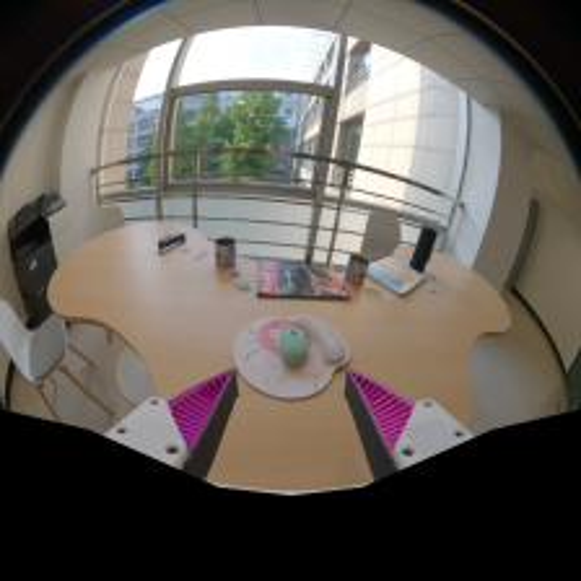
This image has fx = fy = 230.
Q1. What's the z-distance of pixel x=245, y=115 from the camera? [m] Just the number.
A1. 1.50

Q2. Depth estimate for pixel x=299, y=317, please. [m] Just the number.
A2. 0.55

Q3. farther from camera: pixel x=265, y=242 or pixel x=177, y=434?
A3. pixel x=265, y=242

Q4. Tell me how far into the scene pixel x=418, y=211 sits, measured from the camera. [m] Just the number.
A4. 2.06

